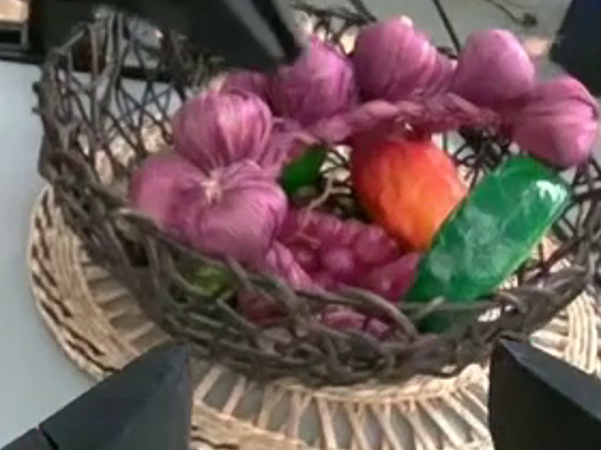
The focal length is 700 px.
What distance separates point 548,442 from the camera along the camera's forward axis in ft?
0.278

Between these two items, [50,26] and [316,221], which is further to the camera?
[50,26]

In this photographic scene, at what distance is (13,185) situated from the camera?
44.5cm

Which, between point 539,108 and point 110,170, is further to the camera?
point 110,170

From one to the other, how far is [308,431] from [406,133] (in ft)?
0.642

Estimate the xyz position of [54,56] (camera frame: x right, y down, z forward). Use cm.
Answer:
(-12.3, -8.4, 35.1)

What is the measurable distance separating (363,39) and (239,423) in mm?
226

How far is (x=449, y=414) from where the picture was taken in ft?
1.195

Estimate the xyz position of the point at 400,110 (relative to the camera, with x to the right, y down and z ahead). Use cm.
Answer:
(5.9, -6.7, 41.9)

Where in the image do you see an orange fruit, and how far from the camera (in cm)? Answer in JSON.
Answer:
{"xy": [406, 187], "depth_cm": 42.6}

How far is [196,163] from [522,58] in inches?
8.38

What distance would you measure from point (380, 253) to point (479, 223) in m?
0.075

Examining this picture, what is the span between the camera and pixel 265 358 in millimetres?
319

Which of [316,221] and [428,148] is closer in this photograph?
[316,221]

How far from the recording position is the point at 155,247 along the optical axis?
0.276 meters

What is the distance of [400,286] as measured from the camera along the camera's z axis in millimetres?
370

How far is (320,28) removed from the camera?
49.2cm

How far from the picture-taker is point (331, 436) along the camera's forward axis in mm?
335

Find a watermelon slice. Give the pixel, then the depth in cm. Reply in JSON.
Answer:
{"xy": [488, 230], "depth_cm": 31.8}

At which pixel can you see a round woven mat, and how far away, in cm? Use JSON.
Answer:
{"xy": [254, 421], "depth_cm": 33.3}
